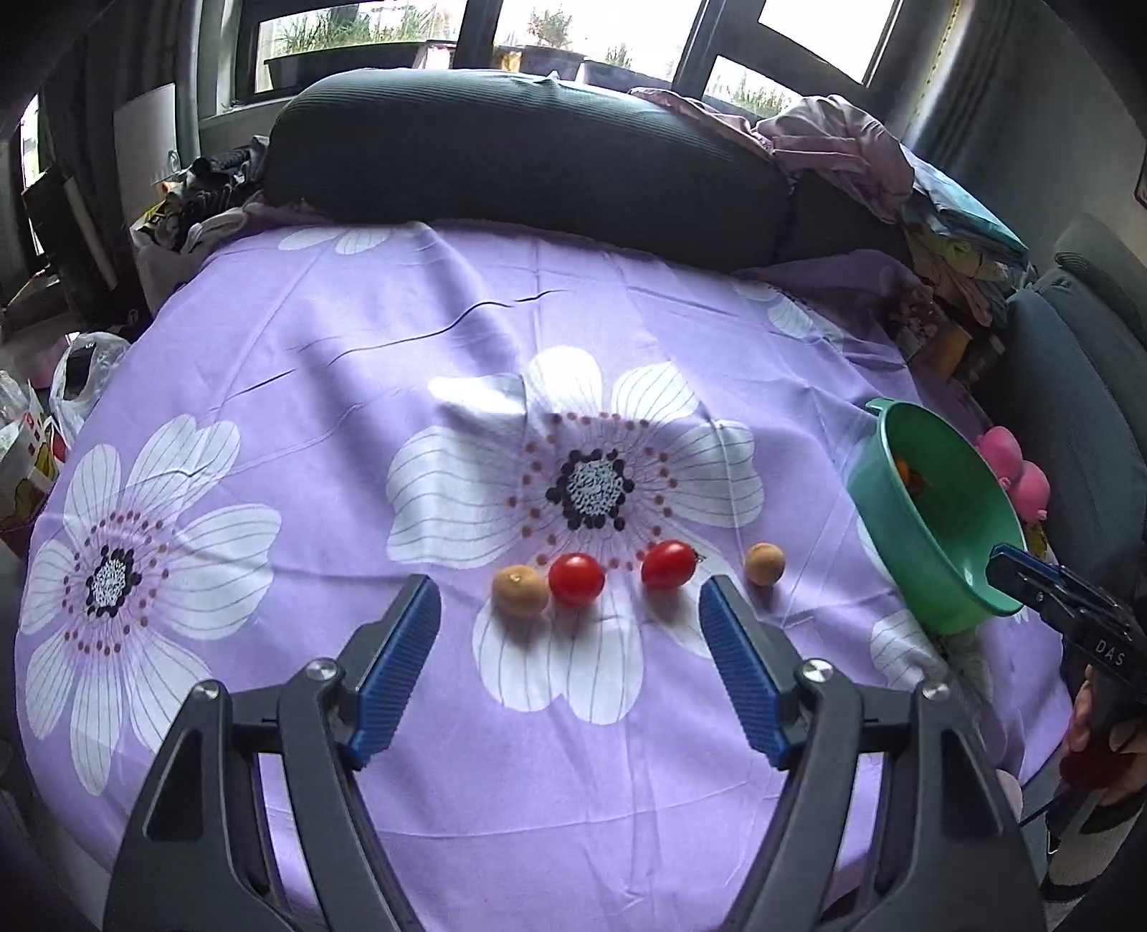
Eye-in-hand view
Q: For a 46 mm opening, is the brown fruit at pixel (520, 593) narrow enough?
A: yes
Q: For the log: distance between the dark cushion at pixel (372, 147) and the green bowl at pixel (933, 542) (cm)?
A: Somewhere around 67.9 cm.
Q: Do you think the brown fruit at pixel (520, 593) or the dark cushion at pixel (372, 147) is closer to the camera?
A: The brown fruit is closer.
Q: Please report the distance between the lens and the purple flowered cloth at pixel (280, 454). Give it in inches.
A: Maybe 8.8 in.
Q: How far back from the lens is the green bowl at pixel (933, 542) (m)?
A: It's roughly 0.199 m from the lens.
